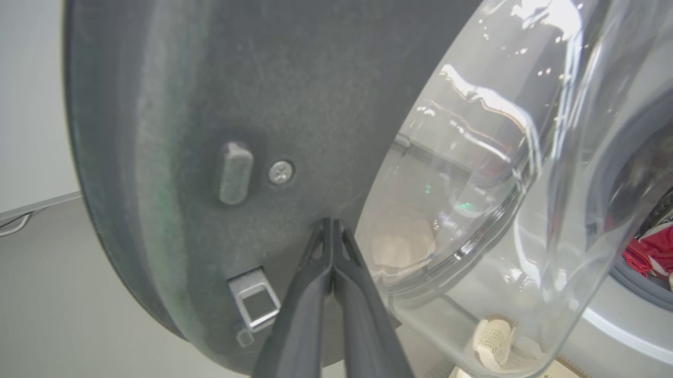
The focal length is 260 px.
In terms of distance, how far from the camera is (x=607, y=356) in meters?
0.38

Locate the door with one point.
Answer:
(211, 94)

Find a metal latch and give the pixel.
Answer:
[256, 302]

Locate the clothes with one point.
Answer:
(642, 255)

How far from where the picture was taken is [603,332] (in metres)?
0.38

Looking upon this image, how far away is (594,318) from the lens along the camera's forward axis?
0.38 metres
